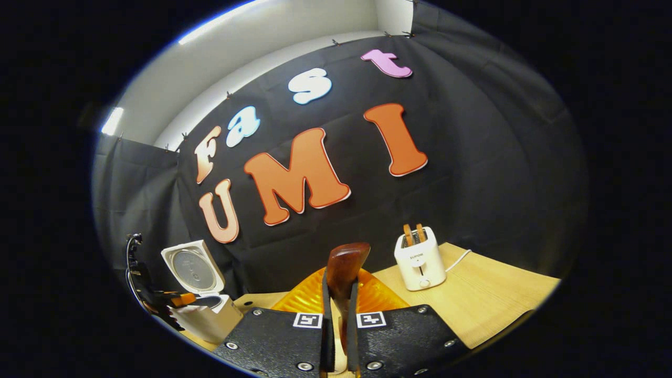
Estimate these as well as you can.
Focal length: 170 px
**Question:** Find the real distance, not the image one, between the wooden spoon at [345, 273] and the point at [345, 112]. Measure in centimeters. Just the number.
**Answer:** 62.2

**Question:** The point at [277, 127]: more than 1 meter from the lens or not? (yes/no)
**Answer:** No

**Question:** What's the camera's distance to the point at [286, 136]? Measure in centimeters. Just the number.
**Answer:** 60.9

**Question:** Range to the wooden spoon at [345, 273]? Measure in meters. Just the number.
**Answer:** 0.100

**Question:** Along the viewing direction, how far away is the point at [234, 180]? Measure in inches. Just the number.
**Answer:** 25.5

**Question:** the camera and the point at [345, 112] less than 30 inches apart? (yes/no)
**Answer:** Yes

